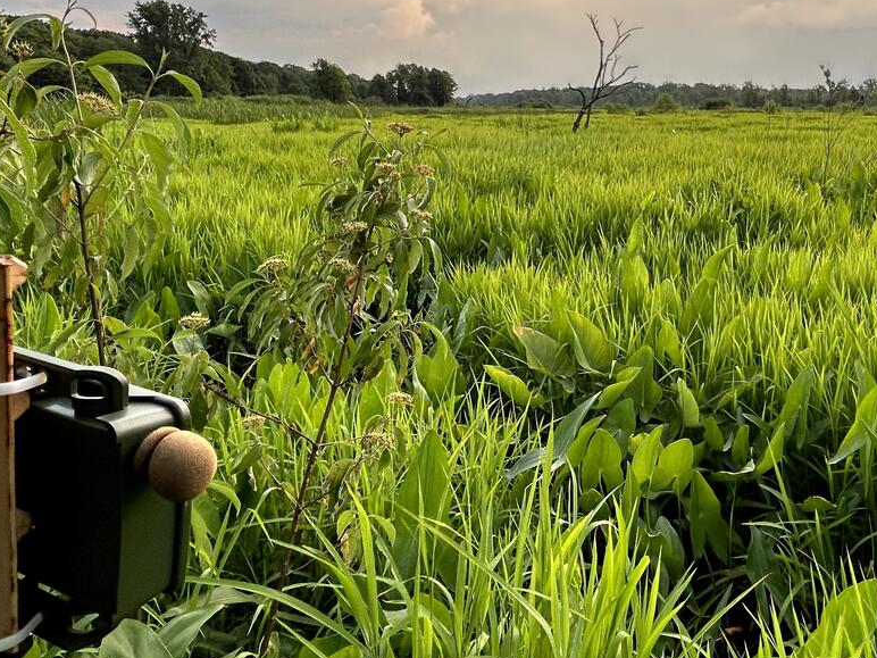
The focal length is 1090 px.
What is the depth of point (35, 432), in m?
0.448
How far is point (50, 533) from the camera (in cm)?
45.3
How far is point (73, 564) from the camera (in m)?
0.451
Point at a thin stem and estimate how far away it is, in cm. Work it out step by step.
Location: (310, 460)
Edge pixels: (260, 654), (361, 265)
Size in the image = √((361 - 260)² + (654 - 265)²) = 402 px
True size ≈ 35.4 cm
Depth = focal length × true size / size in the image = 1090 × 35.4 / 402 = 96.0 cm
